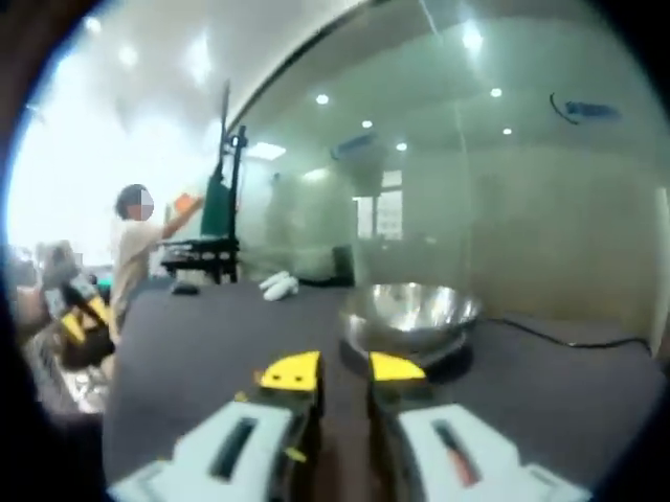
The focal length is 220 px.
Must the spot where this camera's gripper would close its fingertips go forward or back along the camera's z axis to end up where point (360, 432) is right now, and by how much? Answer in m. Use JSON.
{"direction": "forward", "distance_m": 0.024}

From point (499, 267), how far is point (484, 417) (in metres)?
0.413

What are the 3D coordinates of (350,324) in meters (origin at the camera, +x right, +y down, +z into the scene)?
(0.005, 0.081, 0.241)

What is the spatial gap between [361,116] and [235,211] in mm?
697

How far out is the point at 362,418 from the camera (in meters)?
0.171

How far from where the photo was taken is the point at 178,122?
222.5cm

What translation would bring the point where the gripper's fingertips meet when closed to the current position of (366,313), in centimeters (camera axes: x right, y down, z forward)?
(2.1, 3.7, 20.3)

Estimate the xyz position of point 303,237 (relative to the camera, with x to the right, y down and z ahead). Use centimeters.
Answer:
(-20.7, -7.6, 104.8)

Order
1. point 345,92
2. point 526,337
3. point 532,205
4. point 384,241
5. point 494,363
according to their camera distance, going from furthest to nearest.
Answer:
point 345,92 > point 384,241 > point 532,205 > point 526,337 > point 494,363

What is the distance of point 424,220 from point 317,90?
92.1 centimetres

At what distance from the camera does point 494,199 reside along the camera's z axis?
0.447 meters

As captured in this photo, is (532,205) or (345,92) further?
(345,92)

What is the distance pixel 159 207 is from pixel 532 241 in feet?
15.371

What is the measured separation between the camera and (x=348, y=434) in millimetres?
149

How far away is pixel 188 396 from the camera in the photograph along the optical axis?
0.159 metres

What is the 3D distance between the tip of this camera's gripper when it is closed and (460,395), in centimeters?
17.2

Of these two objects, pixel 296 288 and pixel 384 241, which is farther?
pixel 384 241

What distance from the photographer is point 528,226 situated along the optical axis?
0.388 metres

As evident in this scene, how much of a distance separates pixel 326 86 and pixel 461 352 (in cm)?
120.5

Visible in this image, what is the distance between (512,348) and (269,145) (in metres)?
1.598

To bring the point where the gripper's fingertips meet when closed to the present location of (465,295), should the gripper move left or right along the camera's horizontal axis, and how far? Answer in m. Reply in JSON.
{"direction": "right", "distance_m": 0.170}

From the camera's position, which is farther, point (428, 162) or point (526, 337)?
point (428, 162)

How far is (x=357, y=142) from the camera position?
0.757 meters

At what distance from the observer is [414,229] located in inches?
24.78

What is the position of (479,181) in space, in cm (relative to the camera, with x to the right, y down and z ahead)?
(34.4, -18.6, 46.9)

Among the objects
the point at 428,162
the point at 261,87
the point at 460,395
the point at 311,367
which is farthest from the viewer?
the point at 261,87

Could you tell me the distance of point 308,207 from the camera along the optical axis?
1005 mm
